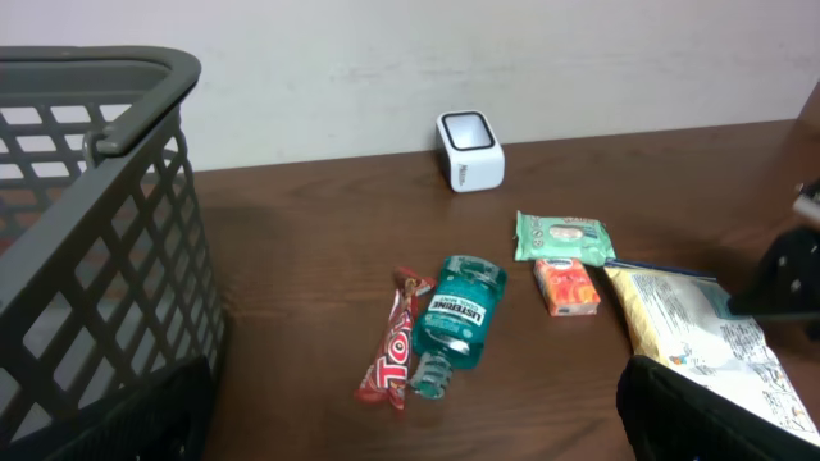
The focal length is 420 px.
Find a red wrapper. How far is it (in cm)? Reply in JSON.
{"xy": [379, 388], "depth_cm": 37.7}
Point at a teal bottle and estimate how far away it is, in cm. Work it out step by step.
Position in the image: (451, 328)
Edges: (423, 316), (484, 340)
Size in the image = √((484 - 423)² + (340 - 316)²) = 66 px
Real size ≈ 6.4 cm
Distance from the camera = focal length · real size / size in the image = 420 · 6.4 / 66 = 40.7 cm
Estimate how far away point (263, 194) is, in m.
0.649
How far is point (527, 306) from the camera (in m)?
0.480
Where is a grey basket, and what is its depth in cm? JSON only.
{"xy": [112, 313], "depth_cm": 21.5}
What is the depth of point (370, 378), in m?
0.384
